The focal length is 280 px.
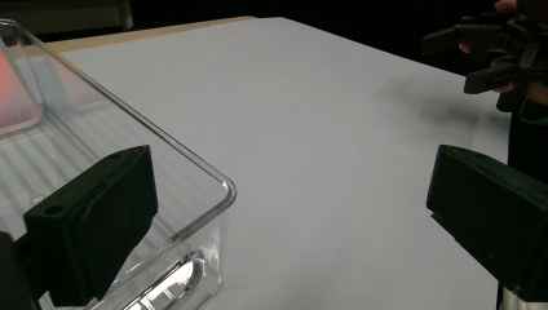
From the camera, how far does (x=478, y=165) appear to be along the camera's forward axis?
2.98 inches

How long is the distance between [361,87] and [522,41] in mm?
181

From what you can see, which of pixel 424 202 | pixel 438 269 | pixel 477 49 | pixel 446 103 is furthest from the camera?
pixel 446 103

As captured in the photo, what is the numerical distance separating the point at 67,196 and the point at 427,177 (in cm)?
28.0

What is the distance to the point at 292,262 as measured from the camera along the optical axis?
175 mm

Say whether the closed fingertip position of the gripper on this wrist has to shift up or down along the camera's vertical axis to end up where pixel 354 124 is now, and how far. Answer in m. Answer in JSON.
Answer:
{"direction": "up", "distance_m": 0.037}

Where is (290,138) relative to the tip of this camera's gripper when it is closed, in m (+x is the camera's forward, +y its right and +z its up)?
(0.169, 0.007, 0.018)

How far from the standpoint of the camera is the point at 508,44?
31.8 centimetres

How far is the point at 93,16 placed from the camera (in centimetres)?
152.2

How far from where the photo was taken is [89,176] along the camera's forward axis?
0.07 meters

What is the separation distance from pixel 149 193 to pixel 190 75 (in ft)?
0.98

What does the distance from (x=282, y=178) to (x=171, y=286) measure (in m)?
0.14

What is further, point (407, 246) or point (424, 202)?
point (424, 202)

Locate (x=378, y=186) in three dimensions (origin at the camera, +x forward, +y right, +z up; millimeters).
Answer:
(244, 91, -28)

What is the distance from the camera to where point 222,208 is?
10.6cm

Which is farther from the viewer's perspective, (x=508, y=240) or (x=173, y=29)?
(x=173, y=29)

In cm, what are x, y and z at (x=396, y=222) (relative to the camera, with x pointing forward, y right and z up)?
(21.4, 9.4, -5.2)

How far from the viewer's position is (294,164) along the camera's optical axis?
0.25m

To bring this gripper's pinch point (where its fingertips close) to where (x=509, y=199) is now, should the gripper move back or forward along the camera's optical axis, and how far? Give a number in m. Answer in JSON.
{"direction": "back", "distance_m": 0.046}

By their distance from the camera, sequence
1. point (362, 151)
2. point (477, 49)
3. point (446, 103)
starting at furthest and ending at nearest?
point (446, 103)
point (477, 49)
point (362, 151)

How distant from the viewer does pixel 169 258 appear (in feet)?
0.32

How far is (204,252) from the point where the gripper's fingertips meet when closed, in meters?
0.05

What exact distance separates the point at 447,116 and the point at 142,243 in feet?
1.30

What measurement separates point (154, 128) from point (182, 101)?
178 millimetres

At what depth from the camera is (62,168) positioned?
0.672 feet

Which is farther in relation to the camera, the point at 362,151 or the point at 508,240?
the point at 362,151

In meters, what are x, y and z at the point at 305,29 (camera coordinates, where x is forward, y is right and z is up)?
(0.630, 0.072, 0.284)
